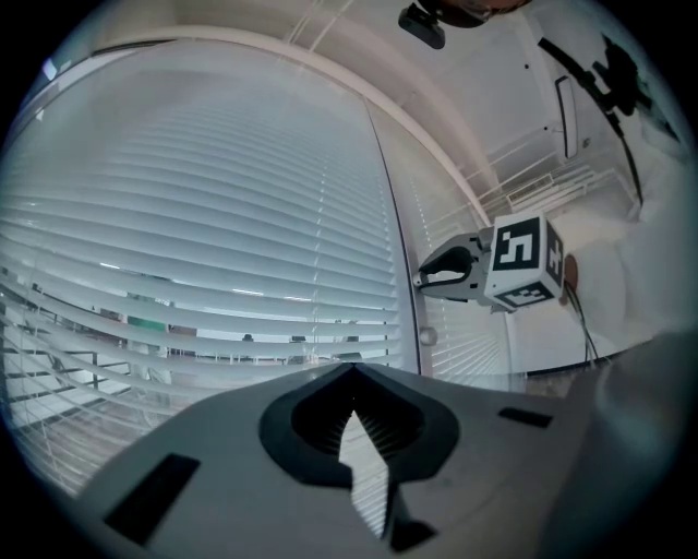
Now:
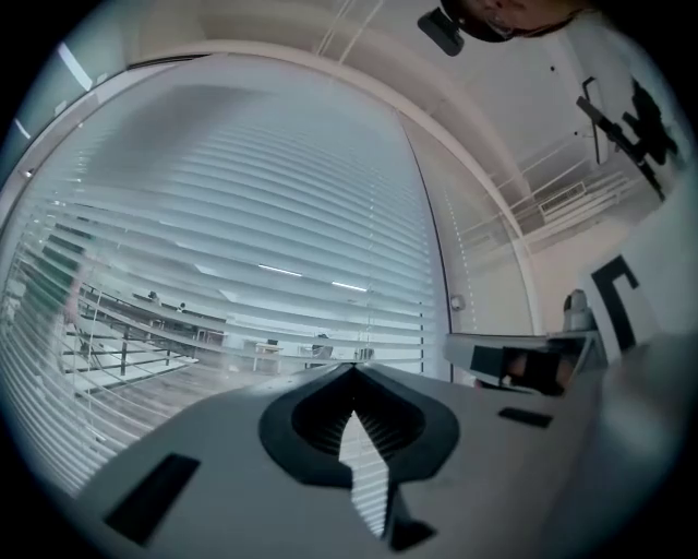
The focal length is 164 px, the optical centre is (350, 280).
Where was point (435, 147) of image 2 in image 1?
[401, 135]
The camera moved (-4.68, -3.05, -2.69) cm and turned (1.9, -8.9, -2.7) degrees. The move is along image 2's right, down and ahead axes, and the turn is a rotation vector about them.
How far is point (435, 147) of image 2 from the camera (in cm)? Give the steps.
In image 1: (401, 135)
Lens distortion: too large to triangulate
Depth by eye: about 78.9 cm
